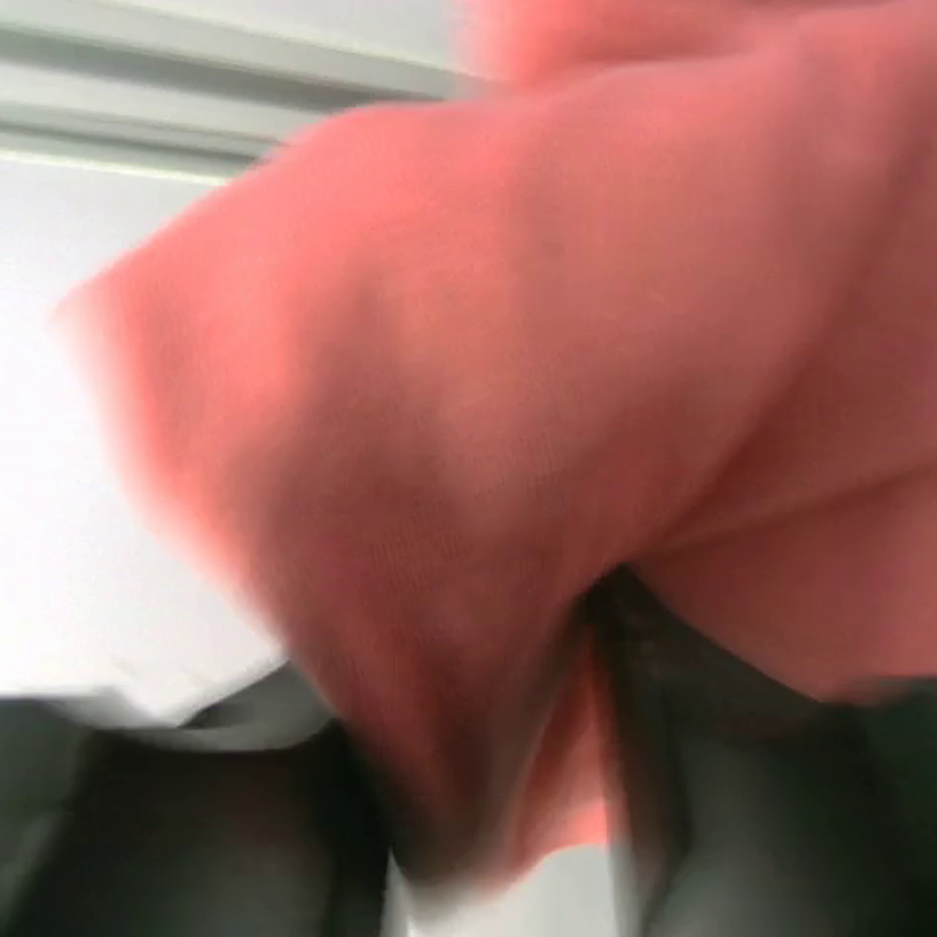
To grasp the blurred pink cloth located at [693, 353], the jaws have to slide right.
